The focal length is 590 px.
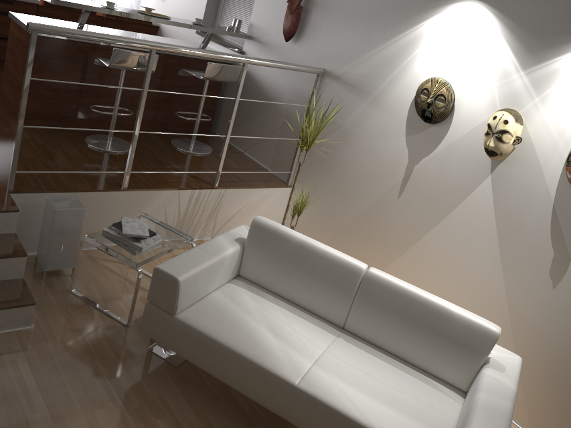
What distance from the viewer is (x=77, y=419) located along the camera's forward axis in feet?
9.12

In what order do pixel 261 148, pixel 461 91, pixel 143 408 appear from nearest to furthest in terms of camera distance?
pixel 143 408
pixel 461 91
pixel 261 148

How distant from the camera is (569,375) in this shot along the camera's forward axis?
338 centimetres

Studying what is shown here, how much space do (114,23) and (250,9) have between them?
1804mm

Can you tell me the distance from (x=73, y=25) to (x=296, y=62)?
2.02 metres

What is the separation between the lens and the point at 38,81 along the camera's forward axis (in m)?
4.61

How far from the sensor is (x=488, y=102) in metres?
3.61

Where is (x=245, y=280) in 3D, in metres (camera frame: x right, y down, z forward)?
(-0.24, 0.38, 3.51)

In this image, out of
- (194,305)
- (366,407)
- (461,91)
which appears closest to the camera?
(366,407)

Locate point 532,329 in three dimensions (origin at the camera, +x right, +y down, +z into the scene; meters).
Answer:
(1.43, 0.66, 3.52)

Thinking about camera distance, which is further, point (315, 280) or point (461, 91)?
point (461, 91)

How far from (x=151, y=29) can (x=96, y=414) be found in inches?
199

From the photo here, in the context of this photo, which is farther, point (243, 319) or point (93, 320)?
point (93, 320)

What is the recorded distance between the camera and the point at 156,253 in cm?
349

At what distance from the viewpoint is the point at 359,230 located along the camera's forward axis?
450 centimetres

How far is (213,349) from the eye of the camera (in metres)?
2.95

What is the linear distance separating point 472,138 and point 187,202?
2108 millimetres

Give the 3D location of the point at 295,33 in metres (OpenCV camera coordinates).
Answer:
(0.09, -1.55, 4.87)

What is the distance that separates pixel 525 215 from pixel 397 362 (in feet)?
3.84

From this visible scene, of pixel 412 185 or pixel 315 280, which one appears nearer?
pixel 315 280

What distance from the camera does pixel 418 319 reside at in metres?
3.14

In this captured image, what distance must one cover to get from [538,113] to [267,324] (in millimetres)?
1958

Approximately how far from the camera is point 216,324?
3.04 m
